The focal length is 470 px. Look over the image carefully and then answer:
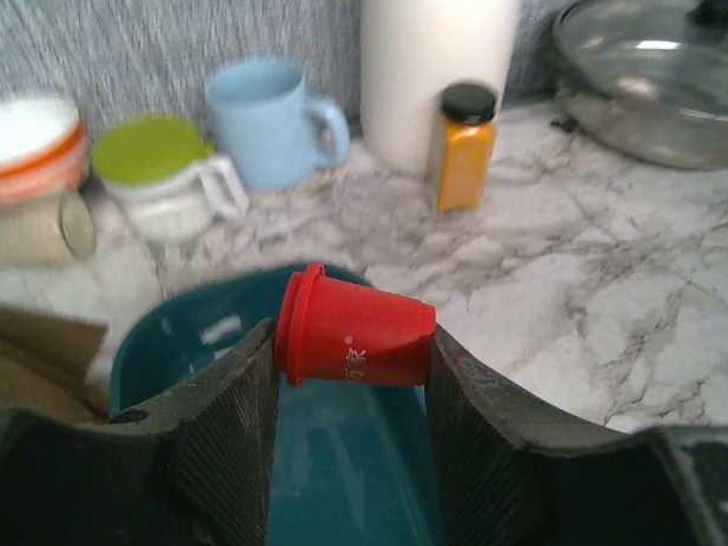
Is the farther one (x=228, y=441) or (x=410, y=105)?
(x=410, y=105)

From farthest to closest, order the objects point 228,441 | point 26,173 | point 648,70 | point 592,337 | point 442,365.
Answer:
point 648,70
point 26,173
point 592,337
point 442,365
point 228,441

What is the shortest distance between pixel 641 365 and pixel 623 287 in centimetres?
7.0

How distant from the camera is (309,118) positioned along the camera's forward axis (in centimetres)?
40.7

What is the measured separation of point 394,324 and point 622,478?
0.089 meters

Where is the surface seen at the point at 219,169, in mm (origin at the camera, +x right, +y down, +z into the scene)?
(-115, -82, 372)

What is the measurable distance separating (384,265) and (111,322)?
8.69 inches

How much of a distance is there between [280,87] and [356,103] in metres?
0.128

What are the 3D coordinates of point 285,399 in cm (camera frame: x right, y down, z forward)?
(-5.3, 8.6, 31.4)

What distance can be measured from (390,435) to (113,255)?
0.283 meters

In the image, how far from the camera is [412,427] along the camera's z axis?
0.266 metres

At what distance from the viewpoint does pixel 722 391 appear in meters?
0.320

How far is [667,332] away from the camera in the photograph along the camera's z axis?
1.147ft

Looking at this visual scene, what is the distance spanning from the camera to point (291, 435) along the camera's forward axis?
29.9 centimetres

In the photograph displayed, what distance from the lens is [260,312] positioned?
0.323m

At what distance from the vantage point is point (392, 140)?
43.6 centimetres

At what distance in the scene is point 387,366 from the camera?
0.127 meters

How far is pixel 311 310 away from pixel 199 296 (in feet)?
0.633

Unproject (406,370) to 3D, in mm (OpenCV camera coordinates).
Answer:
(12, 27, 129)

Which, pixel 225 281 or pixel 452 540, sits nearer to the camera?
pixel 452 540

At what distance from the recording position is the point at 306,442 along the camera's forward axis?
0.970 feet

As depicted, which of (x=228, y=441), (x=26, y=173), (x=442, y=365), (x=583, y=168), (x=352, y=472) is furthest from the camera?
(x=583, y=168)

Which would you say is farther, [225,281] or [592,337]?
[592,337]
